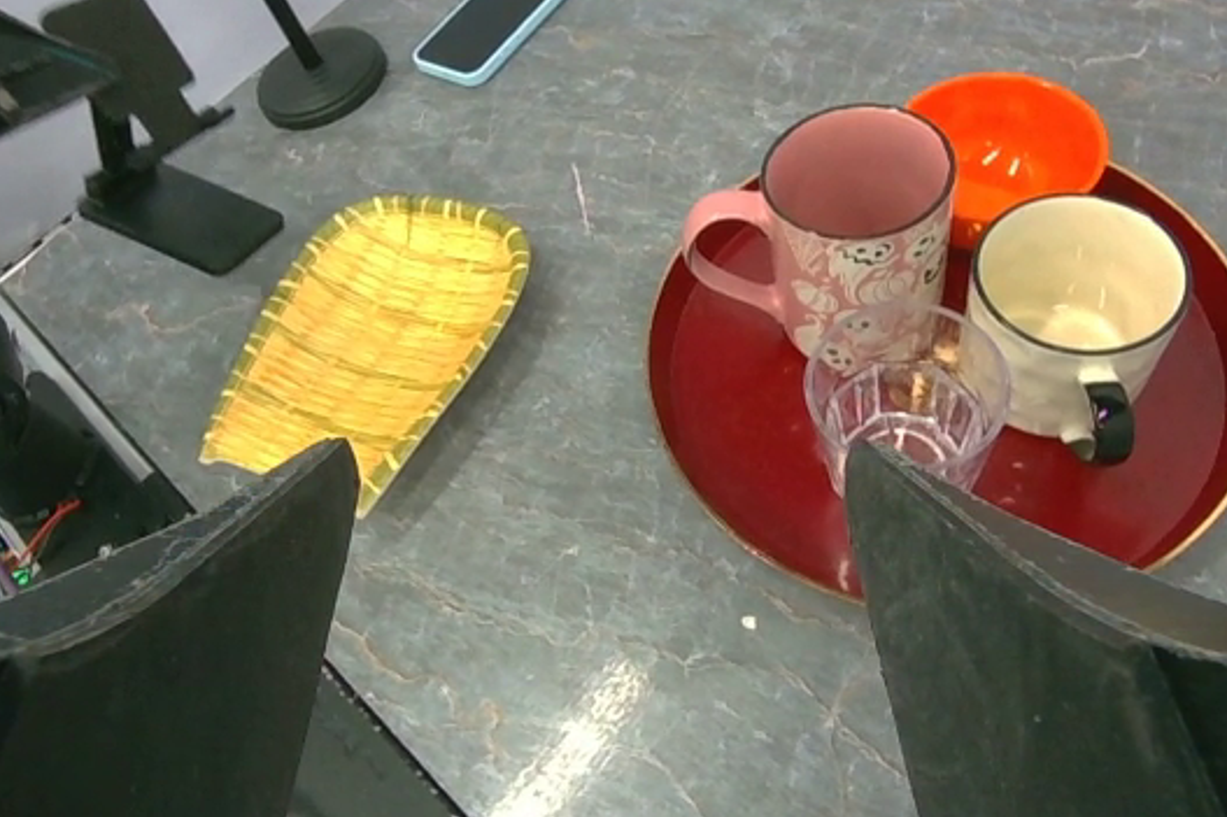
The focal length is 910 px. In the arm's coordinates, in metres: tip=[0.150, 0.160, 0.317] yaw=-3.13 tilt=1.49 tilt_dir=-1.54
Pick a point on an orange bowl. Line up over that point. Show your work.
Orange bowl: pixel (1025, 136)
Where the gripper would land: (774, 788)
Offset right in the image: about 0.180 m
Offset up in the image: about 0.313 m
Image right, in the arm's axes = (cos(yaw), sin(yaw)) = (cos(-3.13), sin(-3.13)) = (-1.000, -0.012)
Image up, in the arm's axes = (-sin(yaw), cos(yaw)) = (0.012, -1.000)
Move = offset right * image right + offset up * image up = 0.180 * (-1.000, -0.012) + 0.313 * (0.012, -1.000) = (-0.176, -0.315) m
Goal = tip + move = (0.150, 0.160) + (-0.176, -0.315) = (-0.026, -0.155) m
Distance to move = sqrt((-0.176)^2 + (-0.315)^2) = 0.361 m
Lined up already (within 0.02 m)? 0.361 >= 0.02, so no
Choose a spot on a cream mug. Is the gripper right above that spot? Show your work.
Cream mug: pixel (1076, 296)
Where the gripper would land: (774, 788)
Offset right in the image: about 0.176 m
Offset up in the image: about 0.205 m
Image right, in the arm's axes = (cos(yaw), sin(yaw)) = (cos(-3.13), sin(-3.13)) = (-1.000, -0.012)
Image up, in the arm's axes = (-sin(yaw), cos(yaw)) = (0.012, -1.000)
Move = offset right * image right + offset up * image up = 0.176 * (-1.000, -0.012) + 0.205 * (0.012, -1.000) = (-0.174, -0.207) m
Goal = tip + move = (0.150, 0.160) + (-0.174, -0.207) = (-0.024, -0.047) m
Distance to move = sqrt((-0.174)^2 + (-0.207)^2) = 0.270 m
Lined up (within 0.02 m)? 0.270 >= 0.02, so no
